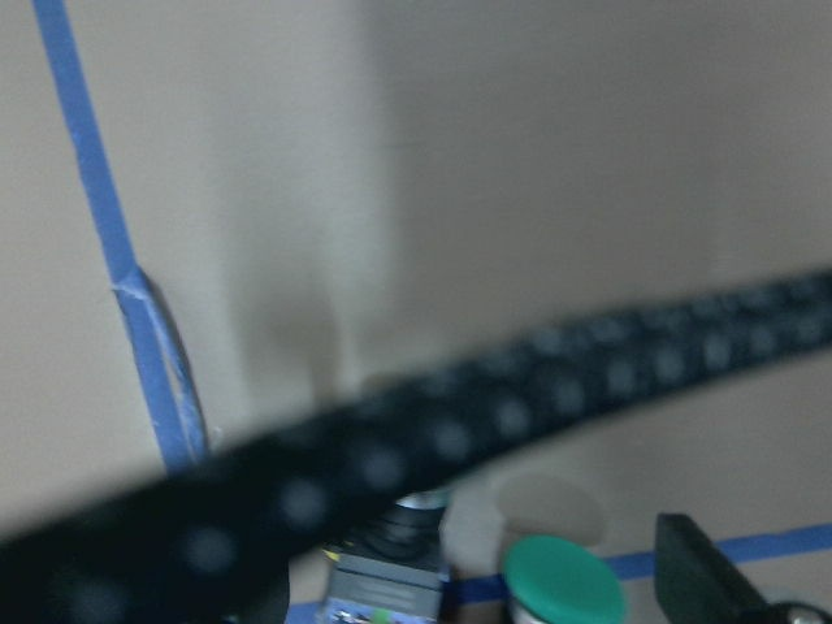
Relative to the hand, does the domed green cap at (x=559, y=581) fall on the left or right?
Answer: Right
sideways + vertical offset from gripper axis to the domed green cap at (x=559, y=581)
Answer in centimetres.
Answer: Right by 3.1 centimetres, then down by 2.9 centimetres
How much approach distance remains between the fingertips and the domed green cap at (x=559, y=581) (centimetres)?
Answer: 2.4 centimetres
